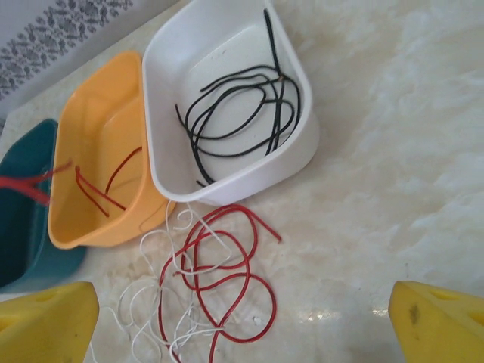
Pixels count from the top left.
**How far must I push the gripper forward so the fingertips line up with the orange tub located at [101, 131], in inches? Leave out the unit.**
15.1

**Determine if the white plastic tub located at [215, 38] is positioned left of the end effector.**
Yes.

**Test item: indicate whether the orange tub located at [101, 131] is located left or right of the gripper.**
left

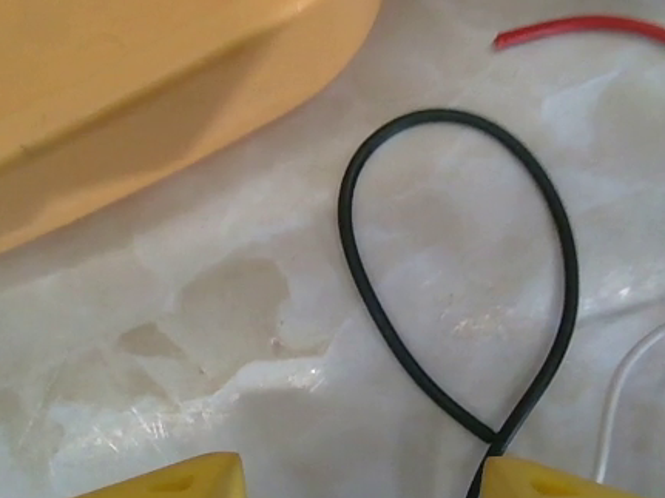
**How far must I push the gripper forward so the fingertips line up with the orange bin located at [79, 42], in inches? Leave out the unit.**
3.1

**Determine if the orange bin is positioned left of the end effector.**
Yes.

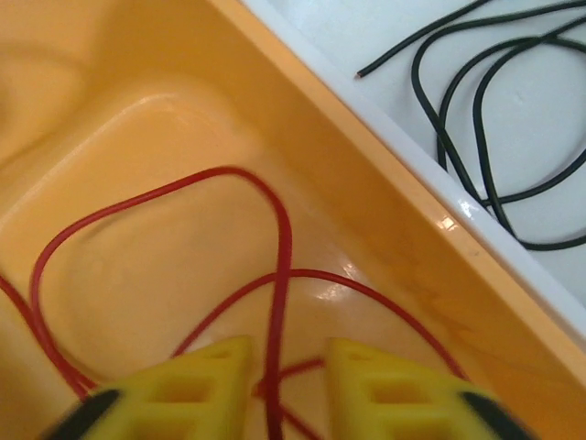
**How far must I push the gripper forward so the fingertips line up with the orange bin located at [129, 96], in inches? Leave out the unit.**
3.6

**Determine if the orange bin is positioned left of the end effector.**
Yes.

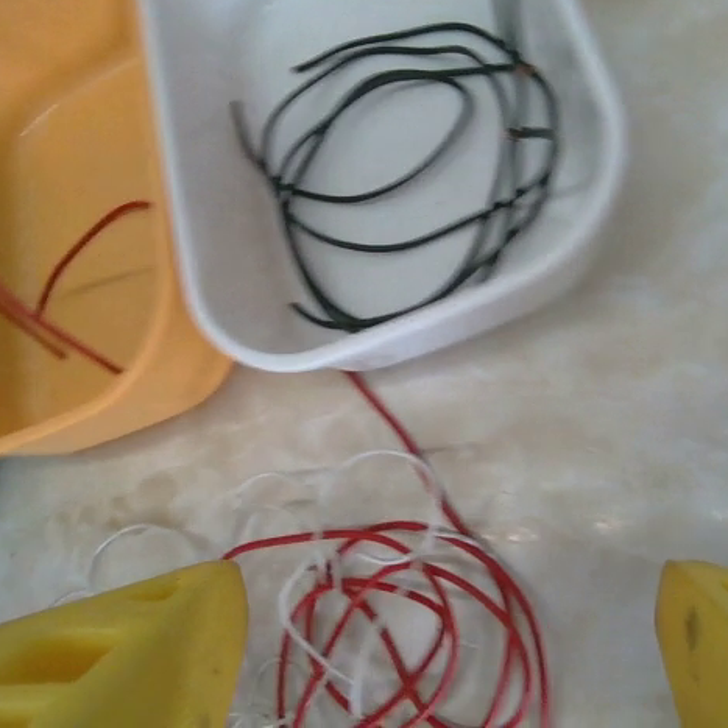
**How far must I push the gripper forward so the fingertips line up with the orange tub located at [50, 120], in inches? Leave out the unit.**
12.7

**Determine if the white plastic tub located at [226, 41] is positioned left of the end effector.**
Yes.

